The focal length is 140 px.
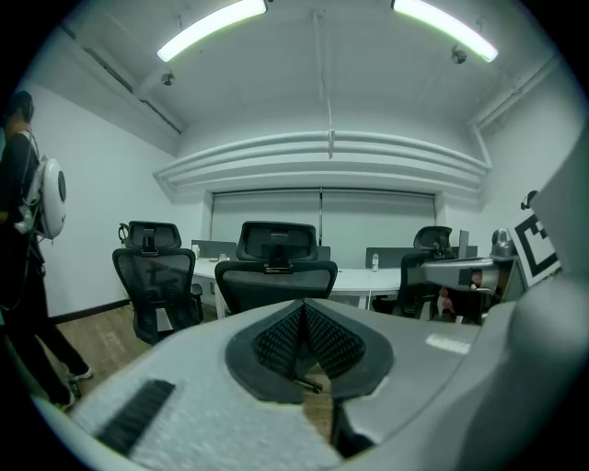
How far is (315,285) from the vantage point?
1.841ft

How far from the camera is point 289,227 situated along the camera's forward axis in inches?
19.27

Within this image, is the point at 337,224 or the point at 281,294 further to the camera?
the point at 337,224

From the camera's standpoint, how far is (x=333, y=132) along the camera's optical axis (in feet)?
3.368

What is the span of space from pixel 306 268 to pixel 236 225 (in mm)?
1726

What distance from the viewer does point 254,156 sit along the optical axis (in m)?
1.426

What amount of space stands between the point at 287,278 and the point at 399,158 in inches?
75.16

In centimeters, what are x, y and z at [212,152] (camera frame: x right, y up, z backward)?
(-94.0, 91.2, -127.5)

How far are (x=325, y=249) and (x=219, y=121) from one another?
264.9cm

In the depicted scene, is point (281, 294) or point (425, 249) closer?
point (281, 294)

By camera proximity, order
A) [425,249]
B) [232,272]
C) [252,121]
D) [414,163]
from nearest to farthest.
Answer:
[232,272], [425,249], [414,163], [252,121]

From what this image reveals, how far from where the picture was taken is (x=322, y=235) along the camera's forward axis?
177.6 centimetres

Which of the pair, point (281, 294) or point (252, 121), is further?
point (252, 121)

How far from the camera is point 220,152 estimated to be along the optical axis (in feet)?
4.217

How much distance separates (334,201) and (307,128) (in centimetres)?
106.6

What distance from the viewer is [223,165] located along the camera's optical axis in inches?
66.97

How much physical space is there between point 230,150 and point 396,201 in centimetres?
214.4

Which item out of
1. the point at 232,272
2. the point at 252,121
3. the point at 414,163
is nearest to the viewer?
the point at 232,272

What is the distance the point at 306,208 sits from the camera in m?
1.823

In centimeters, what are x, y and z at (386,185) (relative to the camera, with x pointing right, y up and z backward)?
(115.7, 62.6, -154.6)

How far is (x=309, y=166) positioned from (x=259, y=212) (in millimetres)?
913

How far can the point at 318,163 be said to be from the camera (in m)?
1.532

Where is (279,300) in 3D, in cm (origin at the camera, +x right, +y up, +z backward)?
(-7.4, -28.2, -55.4)
